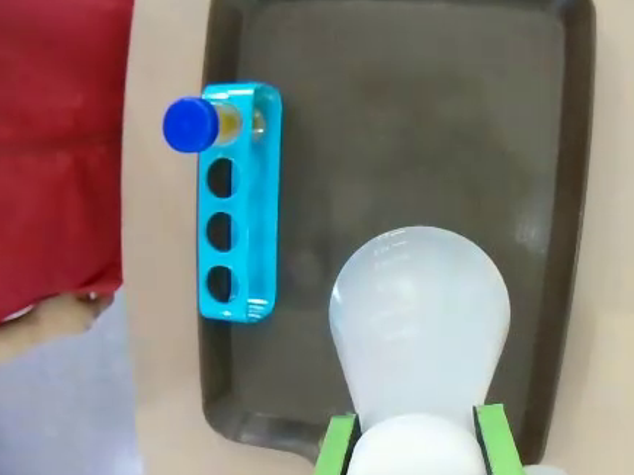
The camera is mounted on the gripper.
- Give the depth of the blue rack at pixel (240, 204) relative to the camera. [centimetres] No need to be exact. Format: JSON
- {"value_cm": 35}
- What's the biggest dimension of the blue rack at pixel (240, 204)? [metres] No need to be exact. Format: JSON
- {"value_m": 0.17}
